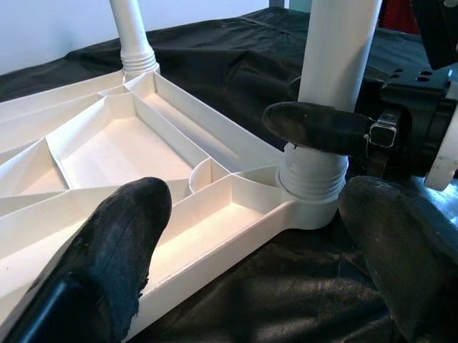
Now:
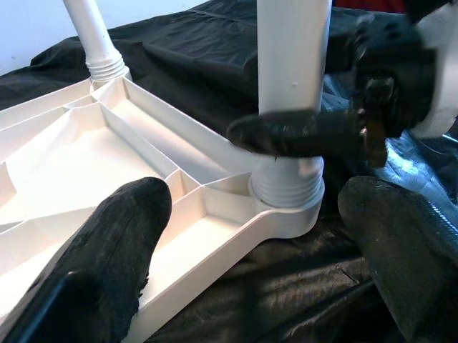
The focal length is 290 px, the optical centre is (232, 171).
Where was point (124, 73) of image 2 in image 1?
[155, 68]
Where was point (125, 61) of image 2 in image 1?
[156, 58]
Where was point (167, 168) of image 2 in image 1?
[197, 157]
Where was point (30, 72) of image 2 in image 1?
[65, 61]
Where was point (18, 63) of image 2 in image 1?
[53, 52]
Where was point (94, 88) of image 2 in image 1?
[127, 80]
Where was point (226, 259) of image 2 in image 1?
[249, 243]
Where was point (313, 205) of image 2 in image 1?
[335, 200]
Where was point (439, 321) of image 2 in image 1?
on the gripper
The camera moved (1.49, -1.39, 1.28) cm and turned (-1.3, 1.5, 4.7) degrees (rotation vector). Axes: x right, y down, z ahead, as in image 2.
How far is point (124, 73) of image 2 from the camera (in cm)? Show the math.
Same point in image 1: (155, 68)
Lens distortion: small
Without the rotation = (155, 68) rotated by (1.3, -1.5, -4.7) degrees = (138, 67)
Disparity in x = 138 - 124 = 14 px
Pixels from centre = 138 - 232 = -94 px
Depth = (focal length * move right - pixels from centre * move ahead) / disparity = (290 * 1.49 - (-94) * 1.28) / 14 = (432.1 - (-120.32)) / 14 = 552.42 / 14 = 39.5 cm
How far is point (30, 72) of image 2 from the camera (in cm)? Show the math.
Same point in image 1: (65, 61)
Lens distortion: small
Without the rotation = (65, 61) rotated by (1.3, -1.5, -4.7) degrees = (44, 66)
Disparity in x = 44 - 30 = 14 px
Pixels from centre = 44 - 232 = -188 px
Depth = (focal length * move right - pixels from centre * move ahead) / disparity = (290 * 1.49 - (-188) * 1.28) / 14 = (432.1 - (-240.64)) / 14 = 672.74 / 14 = 48.1 cm
